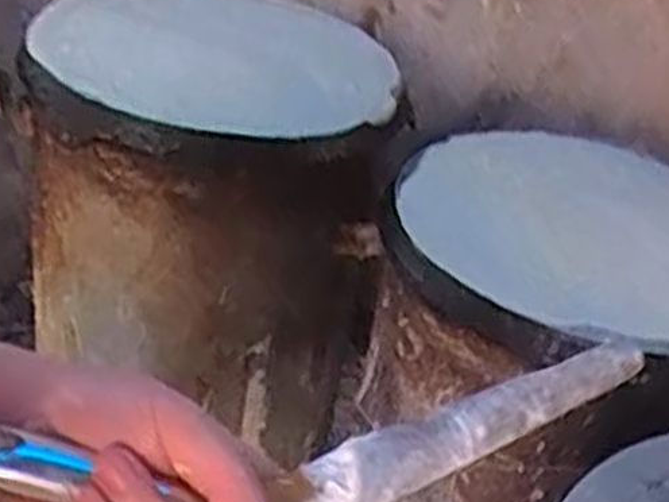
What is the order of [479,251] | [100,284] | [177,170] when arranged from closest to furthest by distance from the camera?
[479,251] < [177,170] < [100,284]

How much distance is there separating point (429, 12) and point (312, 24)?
230mm

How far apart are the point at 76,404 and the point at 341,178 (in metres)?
0.69

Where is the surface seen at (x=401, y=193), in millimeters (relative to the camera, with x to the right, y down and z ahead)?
(61, -52, 936)

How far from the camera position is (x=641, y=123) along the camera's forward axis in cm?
142.9

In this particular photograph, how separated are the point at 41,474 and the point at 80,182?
0.70 metres

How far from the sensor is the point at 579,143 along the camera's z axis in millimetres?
1065

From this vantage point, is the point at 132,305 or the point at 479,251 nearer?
the point at 479,251

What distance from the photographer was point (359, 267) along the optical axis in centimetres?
110.7

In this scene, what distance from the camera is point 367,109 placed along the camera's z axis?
102.6cm

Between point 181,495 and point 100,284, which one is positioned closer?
point 181,495

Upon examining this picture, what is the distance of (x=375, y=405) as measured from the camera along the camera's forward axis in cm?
97.7

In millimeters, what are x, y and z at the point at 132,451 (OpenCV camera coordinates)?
(-68, 68, 352)

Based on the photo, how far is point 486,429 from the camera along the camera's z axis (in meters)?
0.46

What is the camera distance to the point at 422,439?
0.43m

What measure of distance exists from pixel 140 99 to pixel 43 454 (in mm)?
641

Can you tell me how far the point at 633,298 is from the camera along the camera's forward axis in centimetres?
84.5

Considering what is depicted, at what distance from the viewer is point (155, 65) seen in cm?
102.8

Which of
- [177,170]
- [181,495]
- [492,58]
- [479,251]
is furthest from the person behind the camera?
[492,58]

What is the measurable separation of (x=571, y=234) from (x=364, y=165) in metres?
0.24

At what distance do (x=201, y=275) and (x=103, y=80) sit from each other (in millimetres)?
207

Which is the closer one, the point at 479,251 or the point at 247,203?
the point at 479,251

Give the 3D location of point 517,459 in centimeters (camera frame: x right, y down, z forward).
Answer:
(15.4, 17.5, 85.7)
